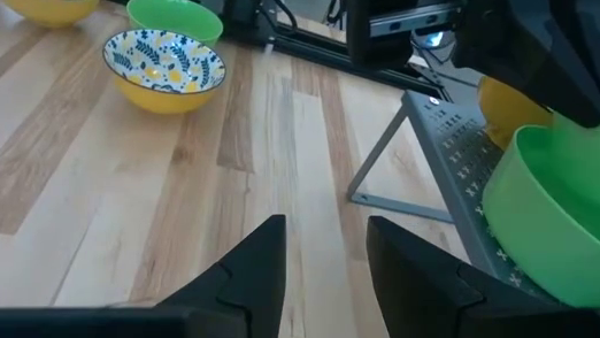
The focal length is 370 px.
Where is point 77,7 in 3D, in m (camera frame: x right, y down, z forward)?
(-0.257, -0.186, 0.422)

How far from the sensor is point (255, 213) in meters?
0.351

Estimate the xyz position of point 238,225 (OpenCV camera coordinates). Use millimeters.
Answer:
(-55, 51, 333)

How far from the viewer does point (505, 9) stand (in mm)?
179

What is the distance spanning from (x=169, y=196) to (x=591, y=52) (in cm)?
30.4

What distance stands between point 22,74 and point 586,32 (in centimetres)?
46.0

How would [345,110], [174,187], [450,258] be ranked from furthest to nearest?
[345,110] → [174,187] → [450,258]

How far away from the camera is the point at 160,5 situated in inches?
19.76

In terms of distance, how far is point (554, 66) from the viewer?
171 millimetres

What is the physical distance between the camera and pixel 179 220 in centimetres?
31.6

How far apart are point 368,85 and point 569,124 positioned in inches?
18.19

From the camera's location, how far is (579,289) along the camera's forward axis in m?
0.170

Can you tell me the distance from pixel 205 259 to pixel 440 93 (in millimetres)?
533

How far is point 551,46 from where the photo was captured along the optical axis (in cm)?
17.1

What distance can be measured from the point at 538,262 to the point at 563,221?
1.16 inches

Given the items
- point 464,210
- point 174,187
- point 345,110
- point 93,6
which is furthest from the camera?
point 345,110

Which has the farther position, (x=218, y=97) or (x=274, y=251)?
(x=218, y=97)

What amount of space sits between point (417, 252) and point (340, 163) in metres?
0.371

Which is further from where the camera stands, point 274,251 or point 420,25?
point 420,25

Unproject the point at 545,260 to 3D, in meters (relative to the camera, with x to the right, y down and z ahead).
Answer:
(0.118, 0.044, 0.181)

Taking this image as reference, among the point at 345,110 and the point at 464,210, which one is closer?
the point at 464,210

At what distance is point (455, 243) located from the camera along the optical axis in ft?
1.378

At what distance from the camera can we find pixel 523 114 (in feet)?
0.903
